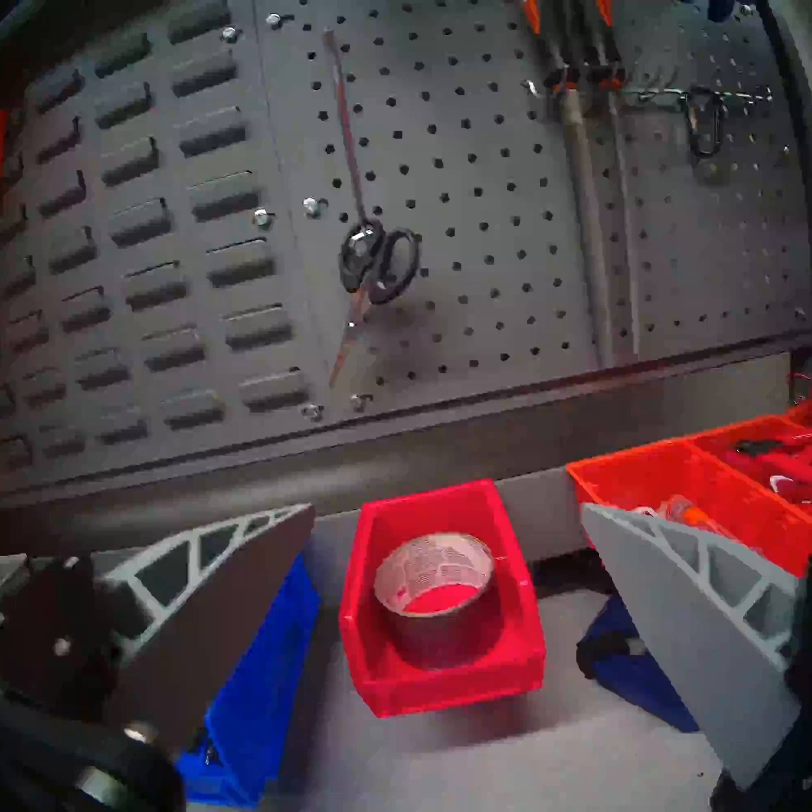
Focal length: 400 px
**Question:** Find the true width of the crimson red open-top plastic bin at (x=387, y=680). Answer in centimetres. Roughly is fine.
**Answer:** 10 cm

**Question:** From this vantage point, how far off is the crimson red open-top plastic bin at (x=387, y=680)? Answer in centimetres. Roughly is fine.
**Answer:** 20 cm

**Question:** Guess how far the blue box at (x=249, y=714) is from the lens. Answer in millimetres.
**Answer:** 180 mm

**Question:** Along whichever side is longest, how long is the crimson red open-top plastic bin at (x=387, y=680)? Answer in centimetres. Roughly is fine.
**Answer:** 15 cm

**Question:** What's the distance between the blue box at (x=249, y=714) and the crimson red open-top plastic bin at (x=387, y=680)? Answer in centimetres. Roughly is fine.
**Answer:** 8 cm

